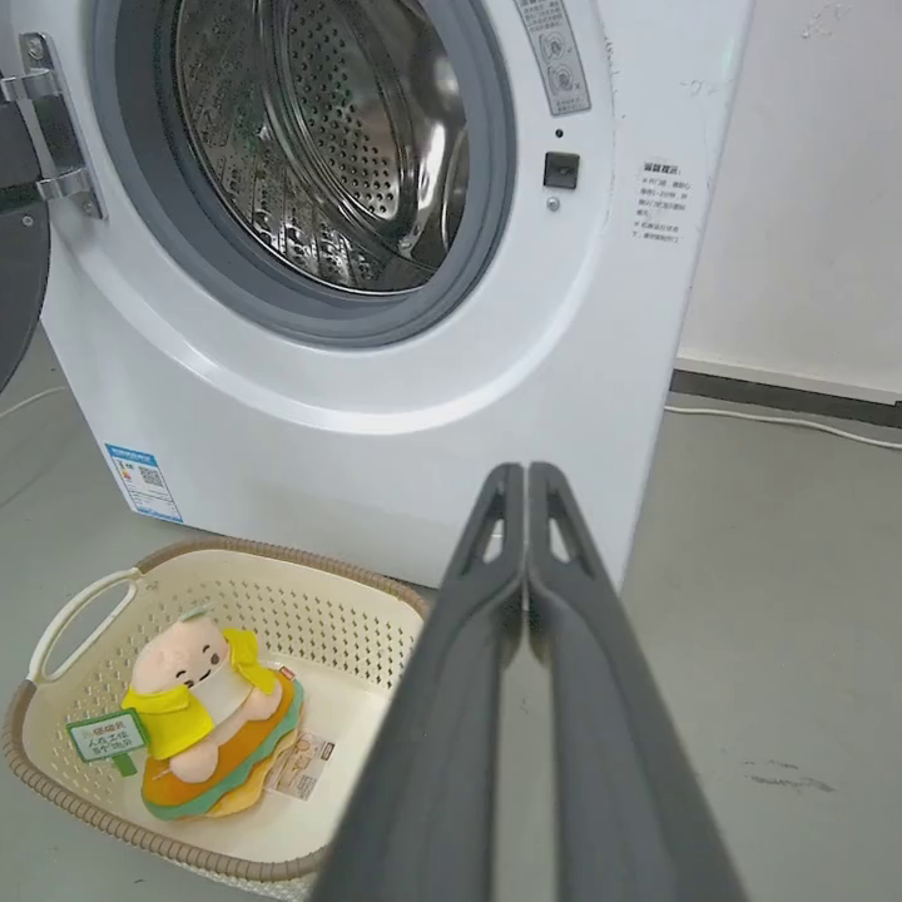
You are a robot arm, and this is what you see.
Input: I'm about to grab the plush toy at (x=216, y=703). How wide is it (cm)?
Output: 12.7 cm
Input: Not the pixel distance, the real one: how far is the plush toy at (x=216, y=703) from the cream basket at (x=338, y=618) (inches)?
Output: 5.1 in
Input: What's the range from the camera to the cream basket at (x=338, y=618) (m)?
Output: 0.584 m
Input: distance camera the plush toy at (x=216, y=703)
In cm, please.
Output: 48.4 cm
